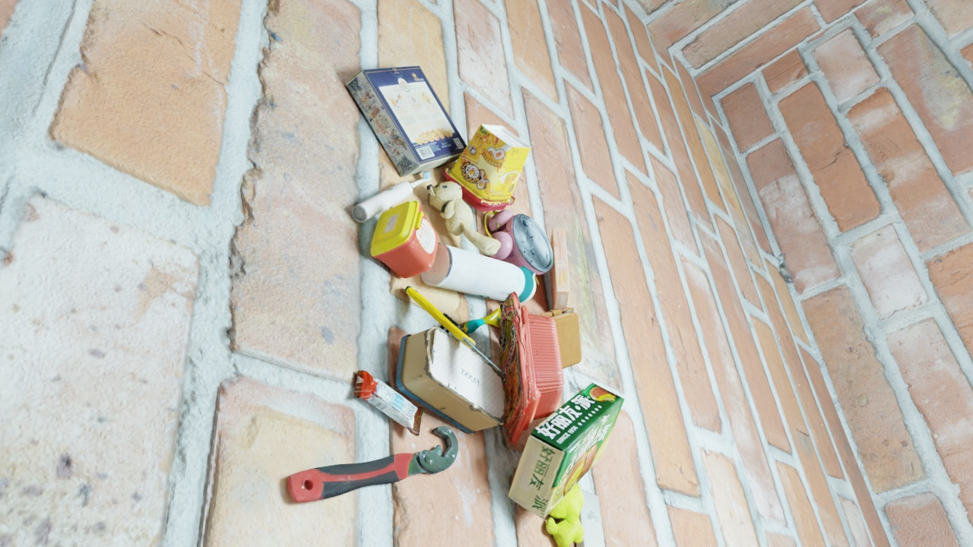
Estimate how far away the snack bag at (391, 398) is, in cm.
87.2
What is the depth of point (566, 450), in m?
1.008
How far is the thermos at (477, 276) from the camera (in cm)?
112.1
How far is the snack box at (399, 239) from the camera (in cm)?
100.8
